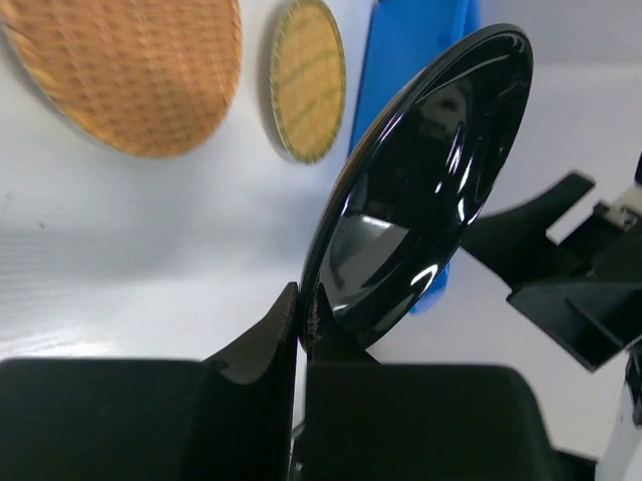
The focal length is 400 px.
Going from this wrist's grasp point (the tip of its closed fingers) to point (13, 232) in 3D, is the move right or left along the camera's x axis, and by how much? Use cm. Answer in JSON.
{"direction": "left", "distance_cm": 16.0}

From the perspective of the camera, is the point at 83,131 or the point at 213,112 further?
the point at 213,112

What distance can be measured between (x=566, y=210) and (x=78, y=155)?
0.340 metres

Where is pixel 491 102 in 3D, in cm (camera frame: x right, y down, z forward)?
(7.9, -6.6, 18.2)

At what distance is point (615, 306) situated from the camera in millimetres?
230

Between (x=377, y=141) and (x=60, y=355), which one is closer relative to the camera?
(x=377, y=141)

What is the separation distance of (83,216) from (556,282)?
11.23 inches

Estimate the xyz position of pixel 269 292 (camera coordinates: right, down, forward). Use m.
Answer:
(-0.062, 0.057, 0.471)

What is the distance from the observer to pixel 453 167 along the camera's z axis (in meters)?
0.202

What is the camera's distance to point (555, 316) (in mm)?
228

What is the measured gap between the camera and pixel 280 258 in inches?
18.90

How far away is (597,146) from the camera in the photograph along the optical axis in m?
0.773

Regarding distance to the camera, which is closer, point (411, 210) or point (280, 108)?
point (411, 210)

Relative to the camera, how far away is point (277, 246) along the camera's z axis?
470 mm

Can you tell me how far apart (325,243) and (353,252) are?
0.065 meters

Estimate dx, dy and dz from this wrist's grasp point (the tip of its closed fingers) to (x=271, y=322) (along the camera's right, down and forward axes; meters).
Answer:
(-0.007, 0.003, -0.048)

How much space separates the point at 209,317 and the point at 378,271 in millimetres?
223

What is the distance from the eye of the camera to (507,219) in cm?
29.4

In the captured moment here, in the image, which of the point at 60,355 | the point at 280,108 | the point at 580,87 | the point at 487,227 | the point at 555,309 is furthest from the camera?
the point at 580,87

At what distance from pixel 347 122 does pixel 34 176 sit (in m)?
0.455

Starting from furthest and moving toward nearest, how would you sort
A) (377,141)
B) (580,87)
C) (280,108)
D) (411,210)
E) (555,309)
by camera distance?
(580,87), (280,108), (555,309), (411,210), (377,141)

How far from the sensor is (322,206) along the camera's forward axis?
0.570 meters

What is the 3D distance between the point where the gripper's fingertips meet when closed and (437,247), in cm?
10.6

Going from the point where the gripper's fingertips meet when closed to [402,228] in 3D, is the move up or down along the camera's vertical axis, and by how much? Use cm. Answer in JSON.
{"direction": "up", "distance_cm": 2.5}

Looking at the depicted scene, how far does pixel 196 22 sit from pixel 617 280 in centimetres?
32.4

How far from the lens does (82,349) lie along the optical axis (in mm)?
260

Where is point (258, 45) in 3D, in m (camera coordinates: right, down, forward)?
(-0.060, -0.190, 0.374)
